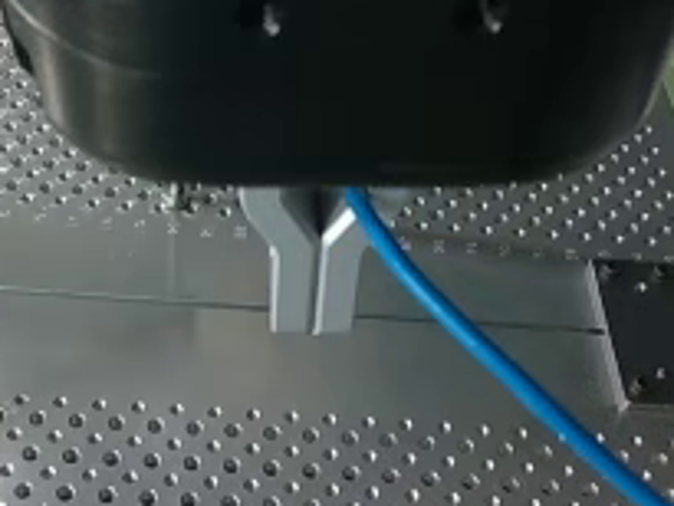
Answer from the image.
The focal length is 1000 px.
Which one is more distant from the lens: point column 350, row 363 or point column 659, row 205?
point column 659, row 205

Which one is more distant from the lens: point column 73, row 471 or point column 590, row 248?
point column 590, row 248

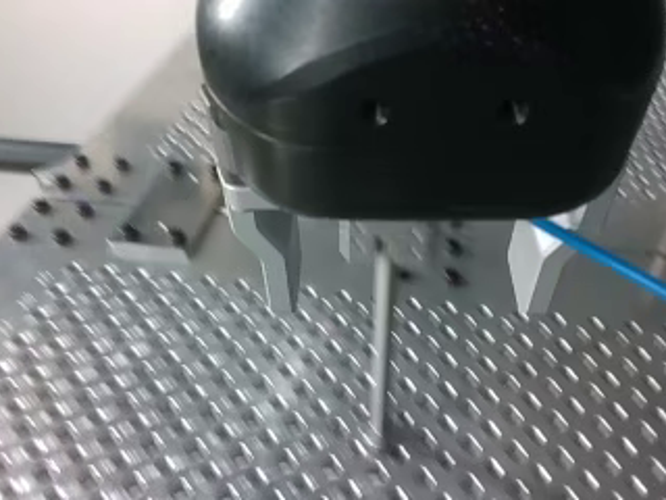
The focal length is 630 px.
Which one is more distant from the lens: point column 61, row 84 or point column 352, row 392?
point column 61, row 84

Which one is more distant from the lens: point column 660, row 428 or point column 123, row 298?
point column 123, row 298

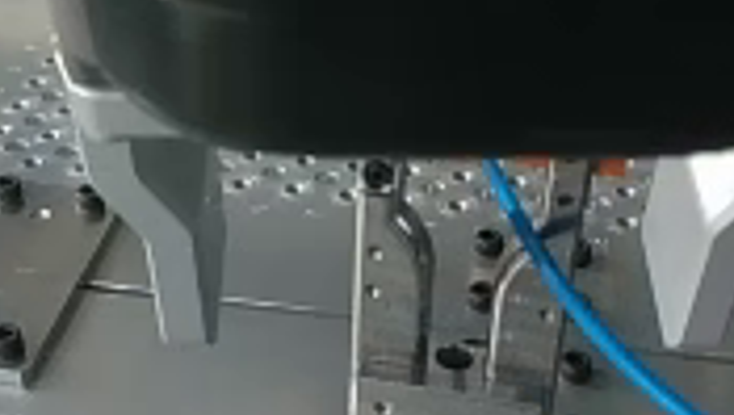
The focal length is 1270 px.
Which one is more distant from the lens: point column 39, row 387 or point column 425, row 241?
point column 39, row 387

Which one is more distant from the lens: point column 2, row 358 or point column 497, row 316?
point column 2, row 358

